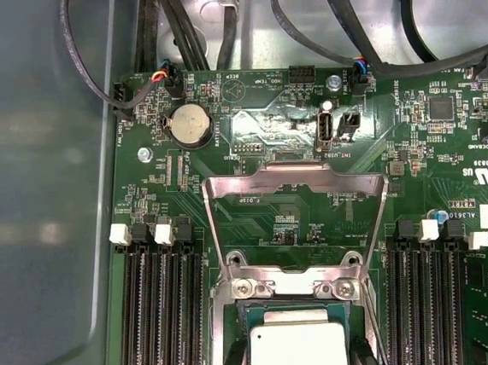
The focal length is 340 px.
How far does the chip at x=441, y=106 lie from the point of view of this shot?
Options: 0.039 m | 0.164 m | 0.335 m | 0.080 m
0.164 m
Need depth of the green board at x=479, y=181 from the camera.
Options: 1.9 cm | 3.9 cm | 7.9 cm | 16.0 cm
16.0 cm
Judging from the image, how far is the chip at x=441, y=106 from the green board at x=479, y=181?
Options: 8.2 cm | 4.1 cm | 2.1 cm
4.1 cm
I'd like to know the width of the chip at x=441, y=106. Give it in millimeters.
12 mm
